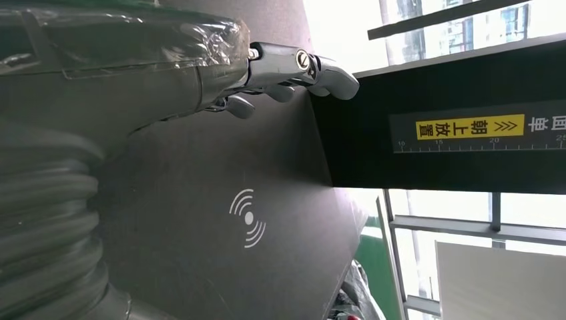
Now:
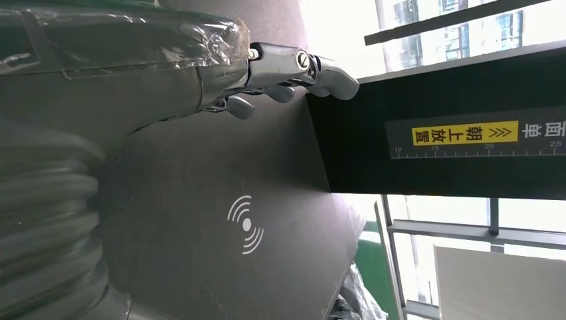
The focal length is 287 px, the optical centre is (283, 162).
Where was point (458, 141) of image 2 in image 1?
[462, 134]
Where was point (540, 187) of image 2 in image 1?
[545, 182]
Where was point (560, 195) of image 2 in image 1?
[565, 189]
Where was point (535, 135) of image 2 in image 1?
[542, 129]
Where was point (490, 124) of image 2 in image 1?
[495, 117]
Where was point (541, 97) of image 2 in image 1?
[548, 90]
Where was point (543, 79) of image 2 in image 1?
[551, 71]
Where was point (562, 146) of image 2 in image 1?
out of view
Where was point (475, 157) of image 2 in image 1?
[479, 151]
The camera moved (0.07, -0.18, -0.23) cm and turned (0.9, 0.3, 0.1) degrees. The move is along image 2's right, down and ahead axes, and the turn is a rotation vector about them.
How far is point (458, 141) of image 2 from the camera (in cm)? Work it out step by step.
Same point in image 1: (462, 134)
Lens distortion: small
With the camera's turn undone = (462, 134) rotated by (-0.9, -0.3, -0.1) degrees = (460, 138)
Disparity in y = 138 - 141 = -3 px, too small to triangulate
Depth: about 29.1 cm
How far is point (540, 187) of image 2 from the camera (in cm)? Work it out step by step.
Same point in image 1: (545, 182)
Lens distortion: small
With the camera's turn undone = (545, 182) rotated by (-0.9, -0.3, -0.1) degrees = (543, 186)
Disparity in x = 543 - 540 = 3 px, too small to triangulate
Depth: about 27.3 cm
